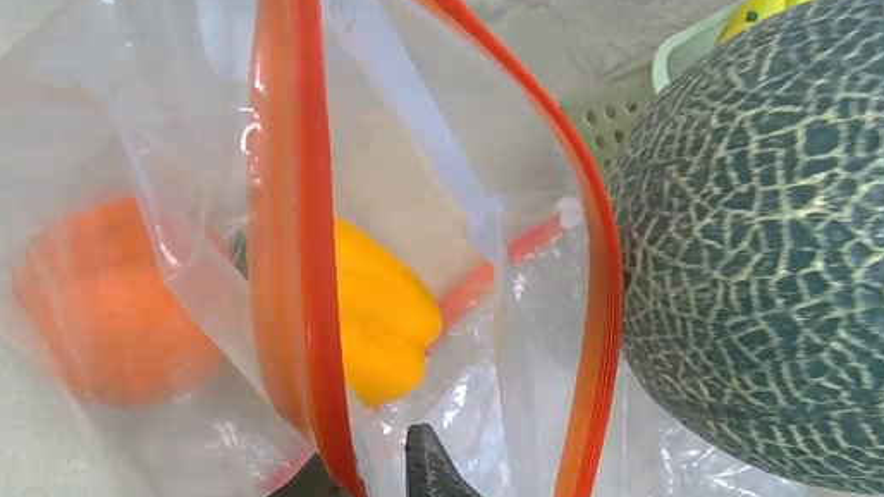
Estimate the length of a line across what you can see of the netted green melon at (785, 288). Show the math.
True size ≈ 12.1 cm
Opposite edges: (785, 12), (785, 475)
Apparent size = 475 − 12 = 463 px
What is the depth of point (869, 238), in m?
0.14
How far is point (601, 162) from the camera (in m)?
0.38
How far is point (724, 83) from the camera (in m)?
0.17
